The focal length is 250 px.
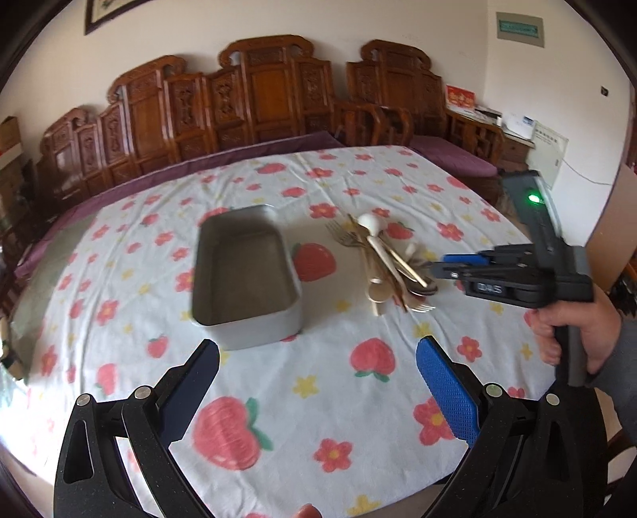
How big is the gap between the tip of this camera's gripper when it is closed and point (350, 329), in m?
0.15

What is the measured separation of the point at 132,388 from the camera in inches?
8.26

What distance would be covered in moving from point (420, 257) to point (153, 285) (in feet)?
1.40

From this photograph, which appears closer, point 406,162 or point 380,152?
point 406,162

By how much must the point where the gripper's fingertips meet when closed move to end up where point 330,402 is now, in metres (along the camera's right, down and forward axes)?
(0.013, 0.095, 0.087)

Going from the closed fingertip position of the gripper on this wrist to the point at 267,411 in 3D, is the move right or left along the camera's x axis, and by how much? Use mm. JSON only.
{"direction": "left", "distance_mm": 50}

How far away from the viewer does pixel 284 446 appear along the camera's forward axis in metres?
0.18

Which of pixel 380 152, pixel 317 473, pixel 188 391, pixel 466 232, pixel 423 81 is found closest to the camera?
pixel 188 391

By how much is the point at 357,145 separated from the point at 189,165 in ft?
2.68

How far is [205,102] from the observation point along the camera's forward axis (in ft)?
3.19

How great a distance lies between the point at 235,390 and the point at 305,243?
0.24 metres

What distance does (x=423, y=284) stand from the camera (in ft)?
0.97

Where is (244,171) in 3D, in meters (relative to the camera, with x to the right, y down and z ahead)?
(-0.201, -0.270, 0.607)

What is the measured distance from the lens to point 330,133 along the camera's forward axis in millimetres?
1217

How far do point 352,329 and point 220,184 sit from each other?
19.62 inches

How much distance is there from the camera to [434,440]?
0.587ft

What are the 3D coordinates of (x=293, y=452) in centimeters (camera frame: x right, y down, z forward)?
(-2.3, 16.8, 18.1)

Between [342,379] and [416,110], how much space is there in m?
1.65

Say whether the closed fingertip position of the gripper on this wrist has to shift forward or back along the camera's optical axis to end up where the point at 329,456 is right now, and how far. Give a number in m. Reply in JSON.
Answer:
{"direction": "forward", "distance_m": 0.048}

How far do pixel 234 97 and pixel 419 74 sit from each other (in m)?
1.17

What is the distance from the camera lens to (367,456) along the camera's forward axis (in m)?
0.18

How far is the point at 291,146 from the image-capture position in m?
1.07

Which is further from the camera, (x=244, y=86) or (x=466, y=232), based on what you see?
(x=244, y=86)

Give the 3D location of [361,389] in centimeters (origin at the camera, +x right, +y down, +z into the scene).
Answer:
(4.4, 12.0, 22.6)

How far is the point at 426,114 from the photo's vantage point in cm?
126.5

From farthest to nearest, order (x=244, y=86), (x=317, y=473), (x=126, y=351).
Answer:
1. (x=244, y=86)
2. (x=126, y=351)
3. (x=317, y=473)

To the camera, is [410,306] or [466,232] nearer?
[410,306]
